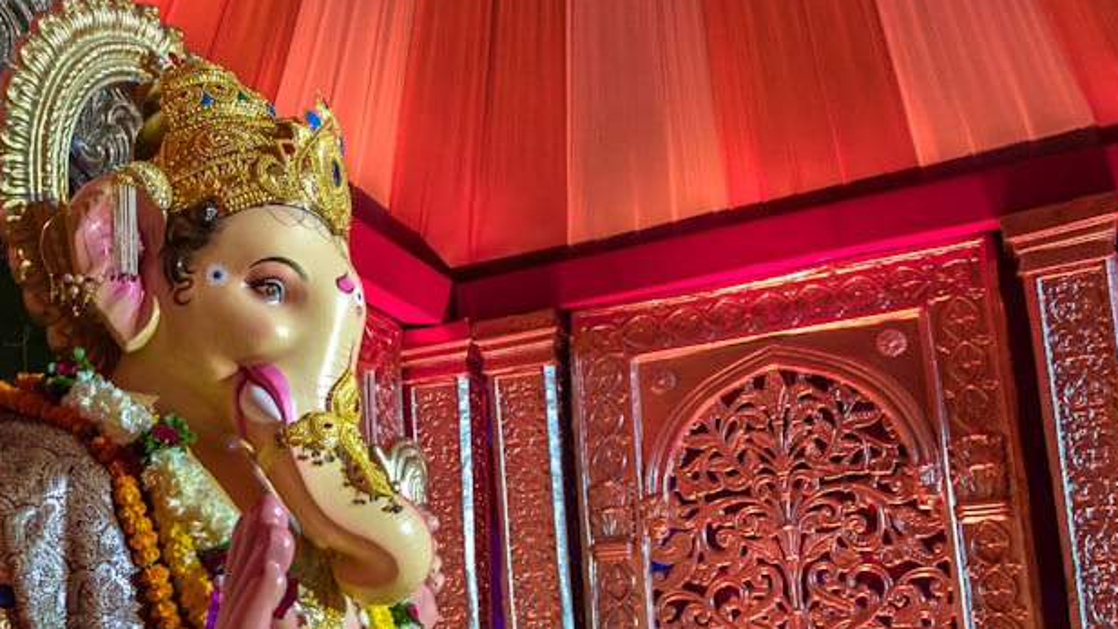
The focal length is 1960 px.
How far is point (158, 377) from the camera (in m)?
3.549
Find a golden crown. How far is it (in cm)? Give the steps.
Pixel: (240, 151)
Opposite edges: (153, 124), (348, 187)
Size in the image = sqrt((348 - 153)**2 + (187 - 124)**2) = 205 px
True size ~ 38.6 cm
Depth = focal length * true size / size in the image = 1960 * 38.6 / 205 = 369.1 cm
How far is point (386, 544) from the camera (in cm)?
332.7
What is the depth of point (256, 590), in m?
2.787
